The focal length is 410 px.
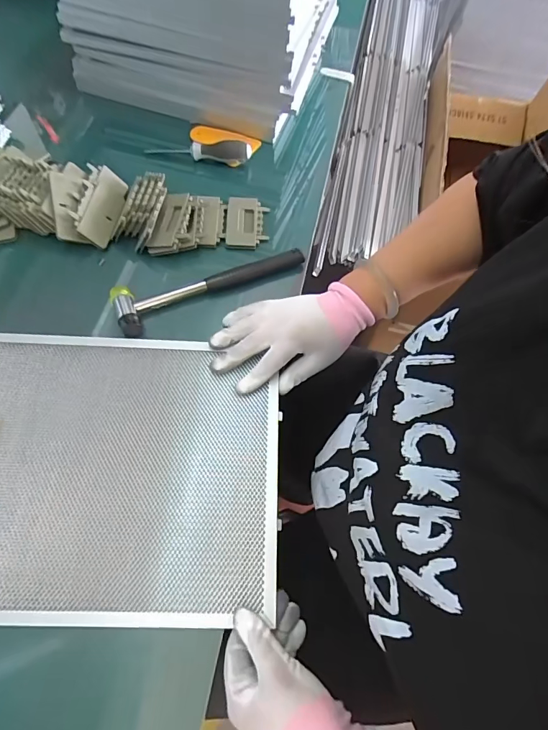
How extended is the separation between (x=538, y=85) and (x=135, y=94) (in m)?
1.18

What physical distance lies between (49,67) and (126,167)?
52.2cm

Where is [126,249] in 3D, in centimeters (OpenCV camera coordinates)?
(-19.9, -15.6, 54.9)

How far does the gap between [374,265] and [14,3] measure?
3.276 ft

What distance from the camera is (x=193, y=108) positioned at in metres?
0.62

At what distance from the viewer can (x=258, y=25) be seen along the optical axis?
19.43 inches

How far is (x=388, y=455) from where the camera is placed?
0.29 m

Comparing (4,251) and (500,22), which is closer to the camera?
(4,251)

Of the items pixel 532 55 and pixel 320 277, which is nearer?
pixel 320 277

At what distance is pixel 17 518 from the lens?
14.95 inches

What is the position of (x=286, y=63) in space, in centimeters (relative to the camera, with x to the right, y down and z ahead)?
(1.6, -39.4, 52.9)

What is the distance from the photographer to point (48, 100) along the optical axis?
1288 mm

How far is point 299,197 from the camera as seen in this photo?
86.1 centimetres

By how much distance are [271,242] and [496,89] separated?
3.137 feet

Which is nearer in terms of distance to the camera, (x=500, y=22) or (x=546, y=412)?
(x=546, y=412)

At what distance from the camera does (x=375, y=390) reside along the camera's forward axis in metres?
0.32

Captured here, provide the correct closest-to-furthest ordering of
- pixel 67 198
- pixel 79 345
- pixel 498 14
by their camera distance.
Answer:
pixel 79 345, pixel 67 198, pixel 498 14

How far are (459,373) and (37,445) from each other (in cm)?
39.6

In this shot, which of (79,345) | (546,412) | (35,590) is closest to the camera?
(546,412)

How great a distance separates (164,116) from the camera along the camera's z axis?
65.2cm

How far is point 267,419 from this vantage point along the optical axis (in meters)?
0.45

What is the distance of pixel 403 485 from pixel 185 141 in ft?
2.14

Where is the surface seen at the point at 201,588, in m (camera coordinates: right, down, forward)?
(-0.067, 0.204, 0.370)
